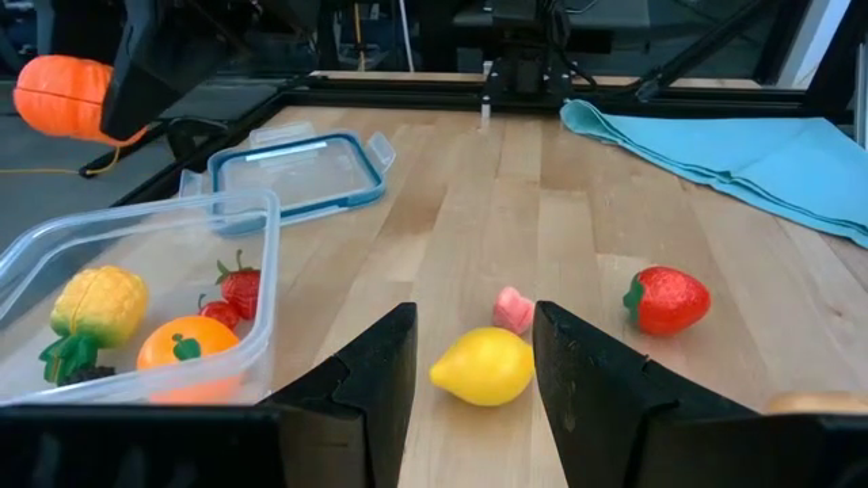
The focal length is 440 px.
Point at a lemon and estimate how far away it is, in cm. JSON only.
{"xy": [484, 366], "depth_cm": 23.6}
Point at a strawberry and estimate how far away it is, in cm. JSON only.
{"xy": [242, 288], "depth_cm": 30.6}
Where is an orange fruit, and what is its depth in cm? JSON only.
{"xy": [183, 344], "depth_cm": 23.3}
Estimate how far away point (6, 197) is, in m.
2.175
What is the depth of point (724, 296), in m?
0.319
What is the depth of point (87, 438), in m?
0.035
